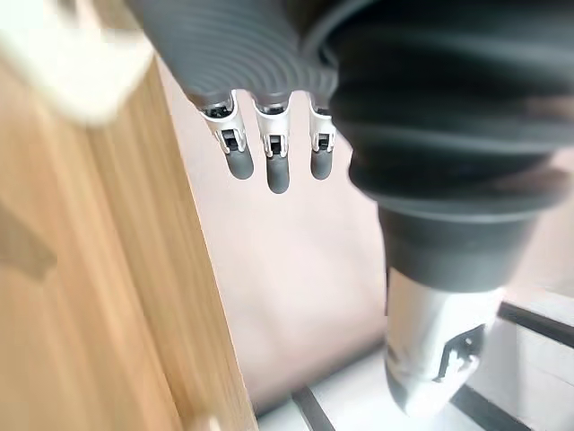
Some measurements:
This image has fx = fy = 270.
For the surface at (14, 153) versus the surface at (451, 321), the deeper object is the surface at (14, 153).
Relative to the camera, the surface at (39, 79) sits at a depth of 15.5 cm.
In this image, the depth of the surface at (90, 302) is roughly 15.6 cm.
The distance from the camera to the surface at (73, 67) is 16.5 cm.
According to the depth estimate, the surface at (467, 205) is 4.6 cm from the camera.
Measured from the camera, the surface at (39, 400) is 9.7 cm away.
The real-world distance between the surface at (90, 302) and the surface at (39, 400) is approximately 6.6 cm.
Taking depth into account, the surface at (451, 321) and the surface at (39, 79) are 23.1 cm apart.
